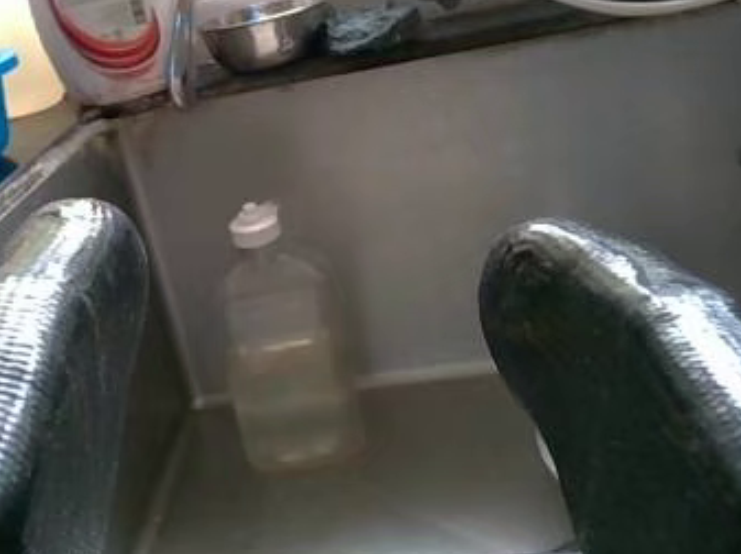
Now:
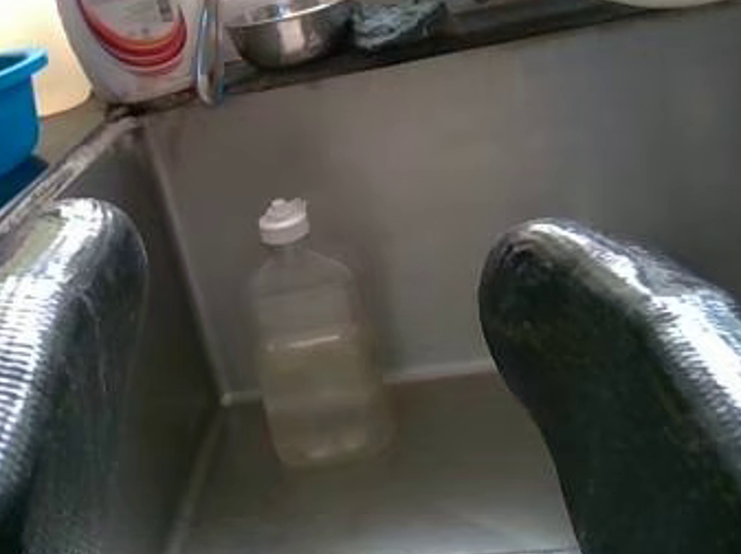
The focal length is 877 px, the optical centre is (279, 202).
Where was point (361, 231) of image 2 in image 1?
[334, 236]
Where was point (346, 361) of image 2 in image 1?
[318, 365]
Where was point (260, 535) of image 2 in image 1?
[229, 540]
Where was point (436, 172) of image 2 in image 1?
[408, 177]
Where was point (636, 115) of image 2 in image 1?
[607, 122]
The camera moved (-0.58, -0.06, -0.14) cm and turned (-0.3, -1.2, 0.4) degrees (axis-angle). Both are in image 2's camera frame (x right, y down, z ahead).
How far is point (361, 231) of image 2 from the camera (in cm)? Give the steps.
In image 1: (334, 236)
Lens distortion: small
Corrected for the turn = (334, 236) rotated by (0.3, 1.2, -0.4) degrees = (353, 231)
Shift in x = 353 − 361 = -8 px, too small to triangulate
Depth by eye ≈ 57.0 cm
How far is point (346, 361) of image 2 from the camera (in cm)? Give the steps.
In image 1: (318, 365)
Lens distortion: small
Corrected for the turn = (318, 365) rotated by (0.3, 1.2, -0.4) degrees = (337, 360)
Shift in x = 337 − 346 = -9 px, too small to triangulate
Depth by eye ≈ 53.3 cm
